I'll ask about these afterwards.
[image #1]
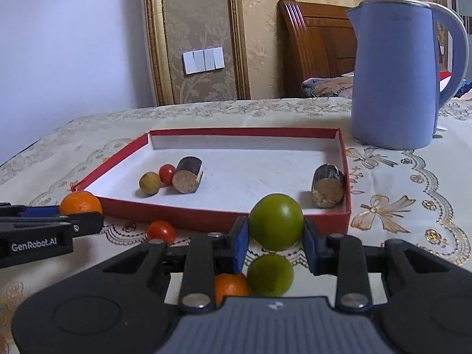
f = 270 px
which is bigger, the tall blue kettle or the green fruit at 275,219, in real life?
the tall blue kettle
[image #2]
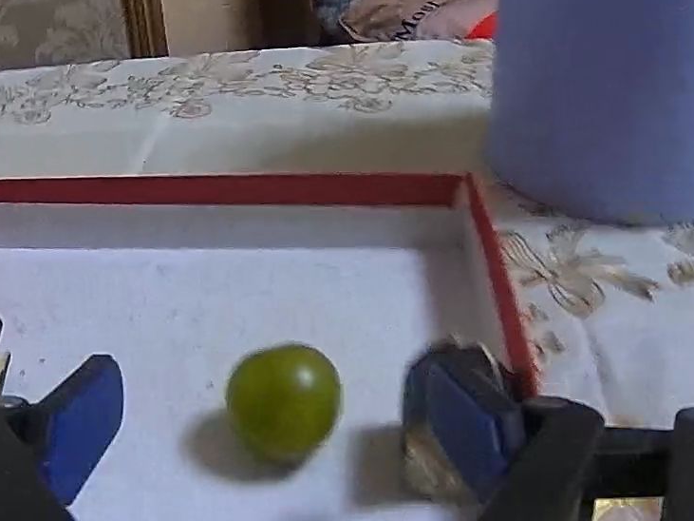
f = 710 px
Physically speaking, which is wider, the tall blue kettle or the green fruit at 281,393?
the tall blue kettle
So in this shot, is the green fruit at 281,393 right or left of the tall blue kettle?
left
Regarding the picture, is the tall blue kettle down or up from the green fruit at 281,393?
up
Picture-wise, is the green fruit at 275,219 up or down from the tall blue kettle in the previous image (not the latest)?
down
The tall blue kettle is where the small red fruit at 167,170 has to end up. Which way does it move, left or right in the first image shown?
right
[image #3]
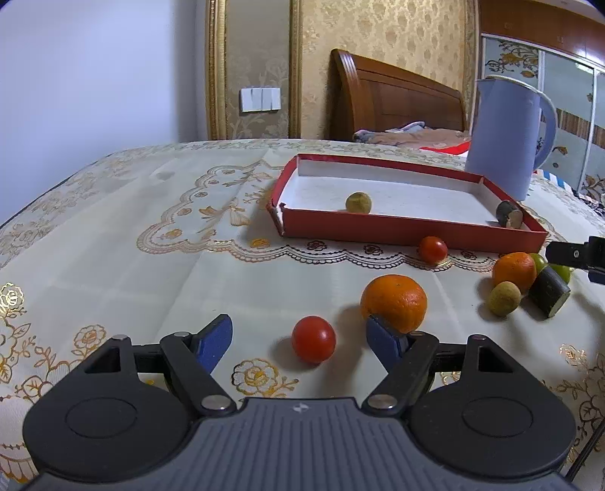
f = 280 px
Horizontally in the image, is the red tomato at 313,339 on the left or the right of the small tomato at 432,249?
left
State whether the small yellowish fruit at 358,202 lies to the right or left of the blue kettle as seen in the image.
left
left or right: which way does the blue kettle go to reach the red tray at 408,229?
left
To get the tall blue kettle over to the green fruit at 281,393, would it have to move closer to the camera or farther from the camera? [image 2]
closer
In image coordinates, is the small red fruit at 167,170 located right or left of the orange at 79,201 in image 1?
right
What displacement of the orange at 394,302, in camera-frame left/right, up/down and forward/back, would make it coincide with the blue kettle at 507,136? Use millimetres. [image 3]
326 mm to the right, 242 mm up, 225 mm forward
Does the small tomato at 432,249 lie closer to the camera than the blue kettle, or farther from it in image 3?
closer
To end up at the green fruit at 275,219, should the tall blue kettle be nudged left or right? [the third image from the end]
left
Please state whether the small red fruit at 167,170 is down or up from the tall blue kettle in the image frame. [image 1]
down
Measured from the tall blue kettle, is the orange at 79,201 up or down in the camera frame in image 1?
down
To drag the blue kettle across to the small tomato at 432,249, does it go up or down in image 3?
down
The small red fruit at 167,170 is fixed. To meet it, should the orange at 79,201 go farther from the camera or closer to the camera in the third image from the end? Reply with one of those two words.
farther
